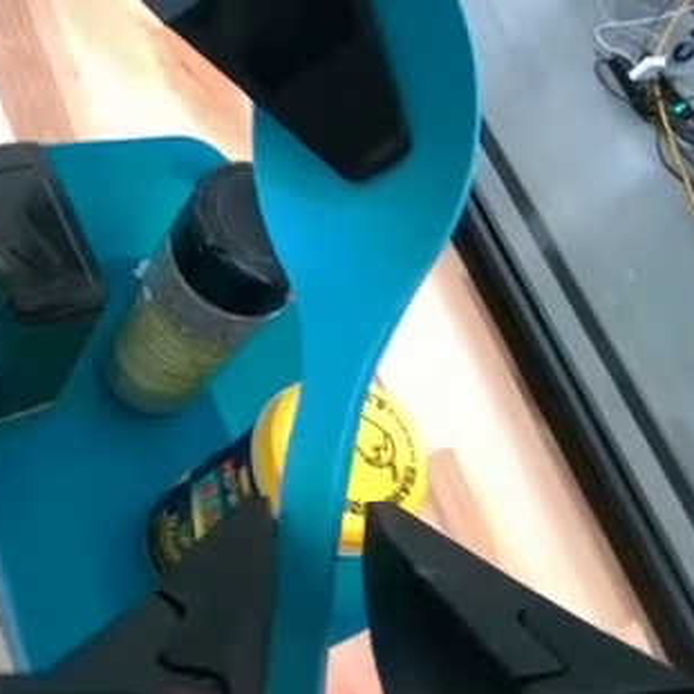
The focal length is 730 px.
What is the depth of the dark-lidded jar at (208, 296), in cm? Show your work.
Physical size: about 4.2 cm
Edge pixels: (150, 260), (260, 329)
Size in pixels = sqrt((260 - 150)^2 + (329 - 260)^2) = 130 px
Distance from the camera = focal length * physical size / size in pixels = 730 * 4.2 / 130 = 23.6 cm
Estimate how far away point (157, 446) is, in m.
0.29
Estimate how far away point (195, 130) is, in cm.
36.6
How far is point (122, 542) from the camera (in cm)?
27.2
